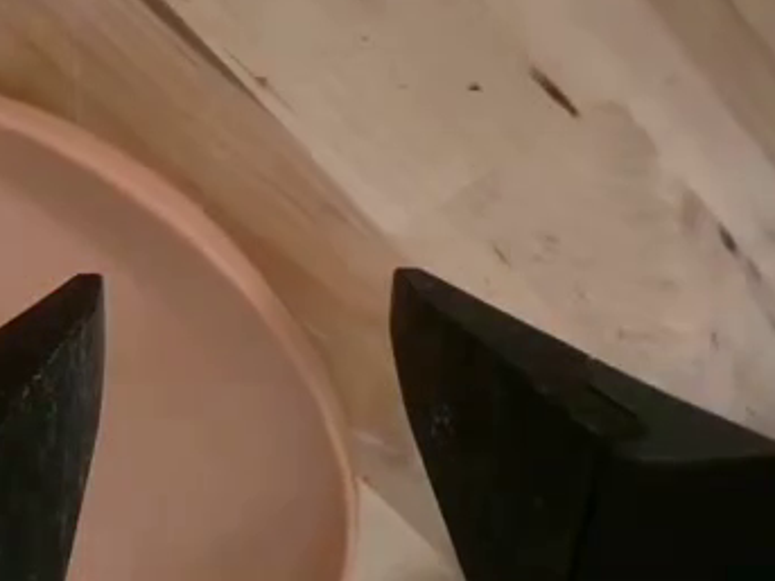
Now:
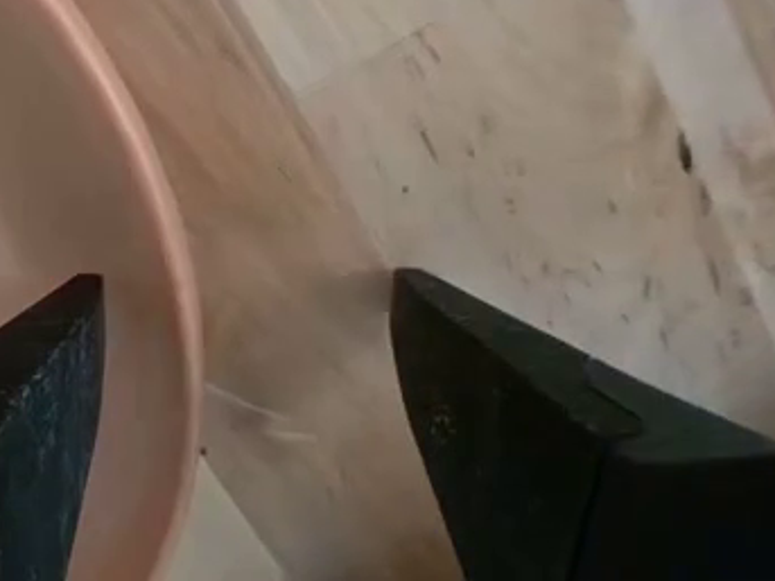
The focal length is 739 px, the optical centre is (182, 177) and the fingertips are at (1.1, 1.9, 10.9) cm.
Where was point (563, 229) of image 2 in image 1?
[630, 305]
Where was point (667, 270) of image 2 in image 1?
[730, 326]
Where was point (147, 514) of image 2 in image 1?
[332, 533]
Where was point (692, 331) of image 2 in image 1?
[763, 369]
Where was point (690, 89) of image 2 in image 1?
[721, 192]
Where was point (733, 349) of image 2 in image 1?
out of view
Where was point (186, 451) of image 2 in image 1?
[343, 479]
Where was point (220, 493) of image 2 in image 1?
[387, 511]
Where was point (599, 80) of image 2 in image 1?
[639, 196]
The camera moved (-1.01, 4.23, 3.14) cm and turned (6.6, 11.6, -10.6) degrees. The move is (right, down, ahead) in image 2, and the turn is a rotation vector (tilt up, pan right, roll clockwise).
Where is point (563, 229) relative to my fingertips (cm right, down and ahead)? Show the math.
Match in image 1: (630, 305)
Lens distortion: small
Corrected for the turn = (630, 305) rotated by (-6.6, -11.6, 10.6) degrees = (421, 442)
Disparity in y = 442 - 229 = 213 px
Pixels from centre = 442 - 177 = 265 px
Depth = (focal length * move down - pixels from centre * move ahead) / disparity = (739 * 4.23 - 265 * 3.14) / 213 = (3125.97 - 832.1) / 213 = 2293.87 / 213 = 10.8 cm
Right of the camera = (x - centre x) * depth / focal length = (563 - 182) * 10.8 / 739 = 5.6 cm
Down from the camera = (y - centre y) * depth / focal length = (229 - 177) * 10.8 / 739 = 0.8 cm
Offset = (right, down, depth) - fingertips = (5.6, 0.8, 10.8) - (1.1, 1.9, 10.9) = (4.5, -1.1, -0.1) cm
Would closing now pinch that exact spot? maybe
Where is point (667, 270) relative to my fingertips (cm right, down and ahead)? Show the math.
Match in image 1: (730, 326)
Lens distortion: small
Corrected for the turn = (730, 326) rotated by (-6.6, -11.6, 10.6) degrees = (501, 473)
Disparity in y = 473 - 270 = 203 px
Pixels from centre = 473 - 177 = 296 px
Depth = (focal length * move down - pixels from centre * move ahead) / disparity = (739 * 4.23 - 296 * 3.14) / 203 = (3125.97 - 929.44) / 203 = 2196.53 / 203 = 10.8 cm
Right of the camera = (x - centre x) * depth / focal length = (667 - 182) * 10.8 / 739 = 7.1 cm
Down from the camera = (y - centre y) * depth / focal length = (270 - 177) * 10.8 / 739 = 1.4 cm
Offset = (right, down, depth) - fingertips = (7.1, 1.4, 10.8) - (1.1, 1.9, 10.9) = (6.0, -0.5, -0.1) cm
Would closing now pinch that exact spot? no
